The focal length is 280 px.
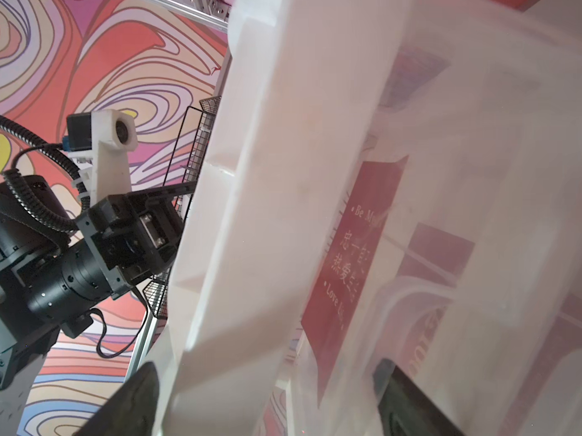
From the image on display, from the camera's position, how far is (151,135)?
58.6cm

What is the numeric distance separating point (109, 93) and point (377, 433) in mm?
710

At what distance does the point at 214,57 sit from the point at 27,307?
0.547 meters

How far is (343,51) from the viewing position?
2.53 inches

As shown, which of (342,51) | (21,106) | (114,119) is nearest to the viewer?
(342,51)

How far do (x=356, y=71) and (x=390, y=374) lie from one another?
3.11 inches

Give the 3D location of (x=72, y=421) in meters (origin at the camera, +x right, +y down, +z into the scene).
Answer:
(-0.493, 0.428, 0.595)

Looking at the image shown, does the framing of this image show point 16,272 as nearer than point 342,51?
No

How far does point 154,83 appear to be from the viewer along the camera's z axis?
58.4 cm

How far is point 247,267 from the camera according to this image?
0.074m

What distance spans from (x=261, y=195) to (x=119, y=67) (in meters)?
0.689

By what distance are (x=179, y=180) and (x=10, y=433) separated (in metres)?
0.431

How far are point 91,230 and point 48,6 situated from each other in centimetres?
66.7

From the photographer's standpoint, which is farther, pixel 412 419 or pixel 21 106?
pixel 21 106

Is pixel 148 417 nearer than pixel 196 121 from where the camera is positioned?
Yes

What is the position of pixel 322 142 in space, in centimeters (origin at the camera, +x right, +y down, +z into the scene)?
(0.7, -1.7, 6.9)

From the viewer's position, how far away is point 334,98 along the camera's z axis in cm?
6.6

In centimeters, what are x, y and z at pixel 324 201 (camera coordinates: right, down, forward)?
(0.8, -0.4, 7.3)

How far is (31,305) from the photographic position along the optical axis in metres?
0.237

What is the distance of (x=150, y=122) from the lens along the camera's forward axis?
1.920 ft

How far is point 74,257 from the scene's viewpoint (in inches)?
9.17

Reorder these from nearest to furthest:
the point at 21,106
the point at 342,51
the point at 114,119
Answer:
the point at 342,51, the point at 114,119, the point at 21,106

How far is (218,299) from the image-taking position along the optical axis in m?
0.074
